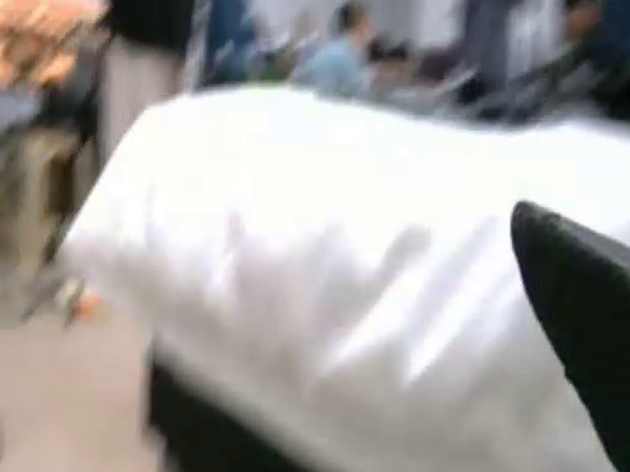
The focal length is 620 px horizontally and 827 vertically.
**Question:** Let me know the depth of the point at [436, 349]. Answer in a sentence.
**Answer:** The z-distance from the camera to the point at [436, 349] is 431 millimetres.

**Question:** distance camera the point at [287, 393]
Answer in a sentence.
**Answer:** The point at [287, 393] sits 523 millimetres from the camera.

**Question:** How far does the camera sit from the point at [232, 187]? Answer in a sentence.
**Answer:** The distance between the lens and the point at [232, 187] is 596 millimetres.

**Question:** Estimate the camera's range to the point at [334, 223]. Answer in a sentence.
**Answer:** The point at [334, 223] sits 503 millimetres from the camera.

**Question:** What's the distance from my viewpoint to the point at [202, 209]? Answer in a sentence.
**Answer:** The point at [202, 209] appears at a camera distance of 614 millimetres.

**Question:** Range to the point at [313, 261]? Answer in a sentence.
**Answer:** From where the picture was taken, the point at [313, 261] is about 507 millimetres away.

